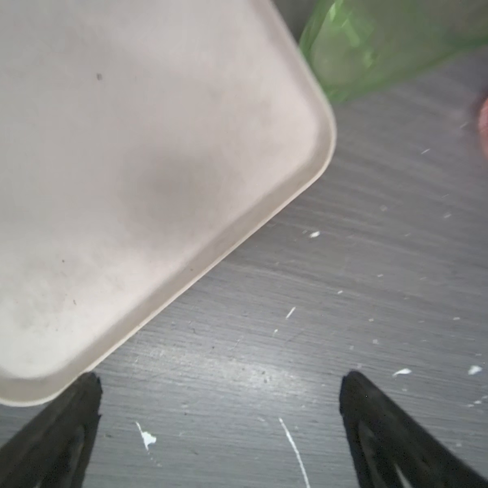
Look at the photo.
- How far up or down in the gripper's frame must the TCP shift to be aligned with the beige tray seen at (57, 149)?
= 2.2 inches up
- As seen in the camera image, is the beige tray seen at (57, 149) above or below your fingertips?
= above
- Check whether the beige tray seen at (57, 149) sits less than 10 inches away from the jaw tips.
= yes
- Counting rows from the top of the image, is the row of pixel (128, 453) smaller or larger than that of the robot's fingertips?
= larger
